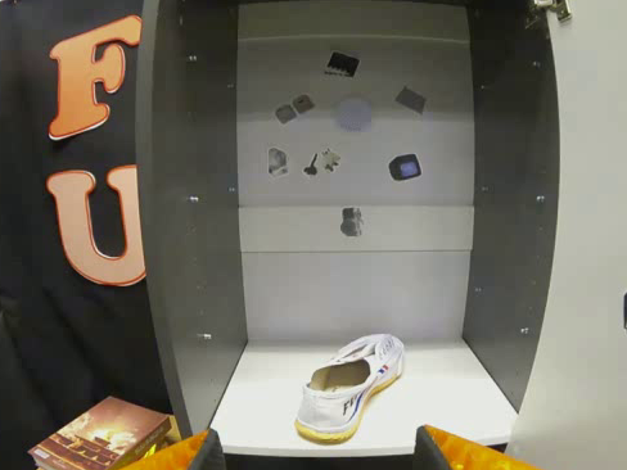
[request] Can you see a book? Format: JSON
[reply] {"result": true}
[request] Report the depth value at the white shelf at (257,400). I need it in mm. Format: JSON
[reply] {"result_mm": 450}
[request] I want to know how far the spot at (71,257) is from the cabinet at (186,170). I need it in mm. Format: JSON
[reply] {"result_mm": 638}
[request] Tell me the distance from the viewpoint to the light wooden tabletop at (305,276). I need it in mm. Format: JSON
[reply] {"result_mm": null}
